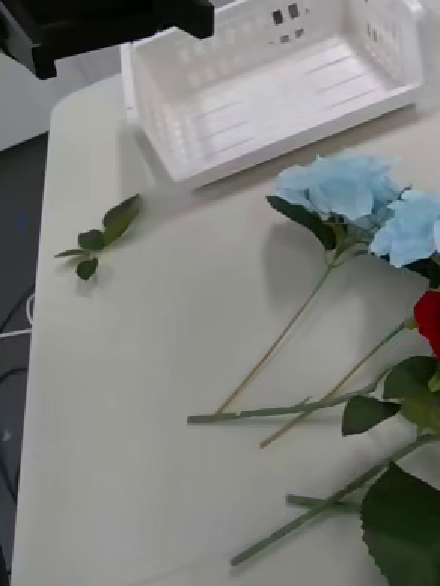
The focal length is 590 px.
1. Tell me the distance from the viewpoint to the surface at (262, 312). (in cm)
59.0 centimetres.
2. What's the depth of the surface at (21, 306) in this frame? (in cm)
191.9 centimetres.
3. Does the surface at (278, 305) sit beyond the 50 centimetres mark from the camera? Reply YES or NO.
YES.
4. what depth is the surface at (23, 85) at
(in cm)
237.9 centimetres.
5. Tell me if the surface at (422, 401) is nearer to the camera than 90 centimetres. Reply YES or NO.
YES.
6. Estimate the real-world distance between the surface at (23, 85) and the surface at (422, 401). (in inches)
92.8 inches.
